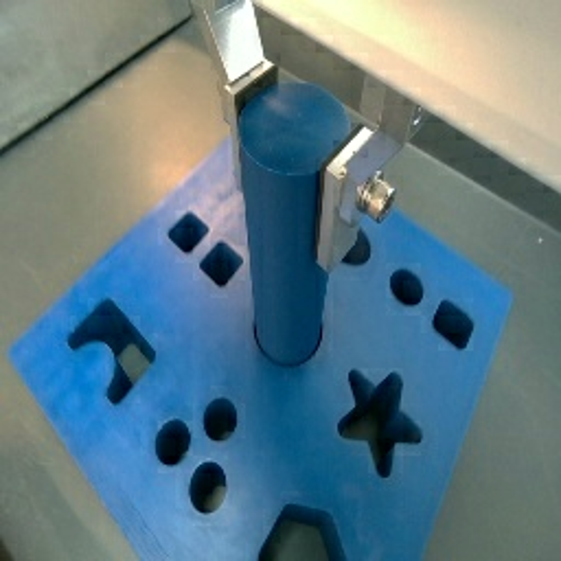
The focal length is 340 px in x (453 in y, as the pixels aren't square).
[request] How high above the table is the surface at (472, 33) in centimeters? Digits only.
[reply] 20.1
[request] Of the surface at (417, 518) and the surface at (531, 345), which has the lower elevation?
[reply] surface at (531, 345)
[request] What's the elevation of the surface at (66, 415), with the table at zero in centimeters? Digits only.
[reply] 5.1
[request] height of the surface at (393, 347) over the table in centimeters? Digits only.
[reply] 5.0
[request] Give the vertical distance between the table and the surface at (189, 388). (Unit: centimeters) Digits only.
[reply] 5.1
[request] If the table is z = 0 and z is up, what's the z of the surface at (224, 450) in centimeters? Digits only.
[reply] 5.1
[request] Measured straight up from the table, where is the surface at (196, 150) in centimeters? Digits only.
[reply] 0.0
